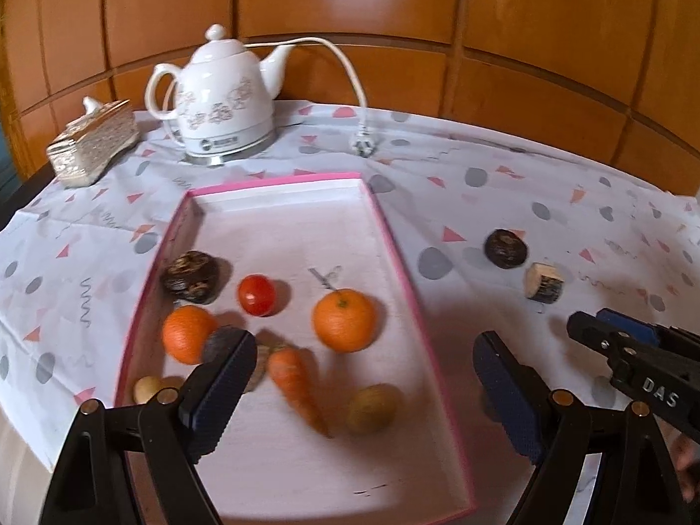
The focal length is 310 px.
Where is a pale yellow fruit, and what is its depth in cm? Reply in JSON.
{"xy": [373, 406], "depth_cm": 14.5}
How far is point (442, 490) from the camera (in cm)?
12.4
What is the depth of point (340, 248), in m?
0.263
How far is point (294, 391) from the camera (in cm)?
15.4
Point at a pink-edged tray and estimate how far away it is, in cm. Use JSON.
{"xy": [279, 482], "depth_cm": 12.4}
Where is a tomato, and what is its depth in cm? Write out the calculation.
Location: (255, 292)
Endpoints: (256, 274), (256, 315)
Span in pixels = 315 - 274 = 41 px
Actual span ≈ 2.8 cm
Distance = focal length * actual span / span in pixels = 310 * 2.8 / 41 = 21.2 cm
